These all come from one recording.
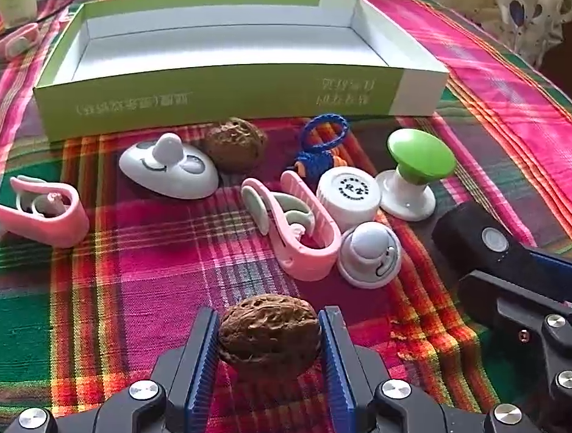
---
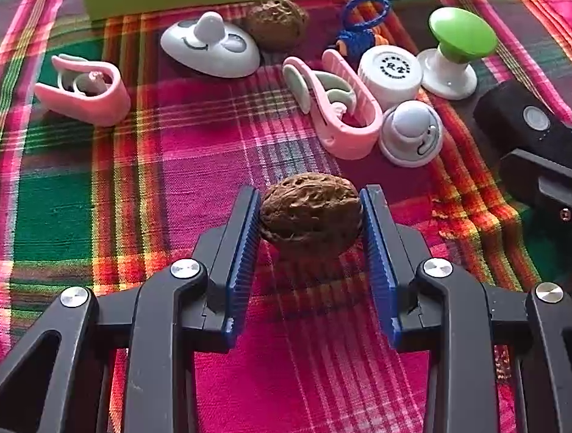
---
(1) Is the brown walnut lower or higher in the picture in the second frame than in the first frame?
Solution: higher
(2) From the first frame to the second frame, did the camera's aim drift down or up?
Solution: down
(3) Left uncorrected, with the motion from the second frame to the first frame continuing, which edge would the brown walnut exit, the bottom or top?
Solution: bottom
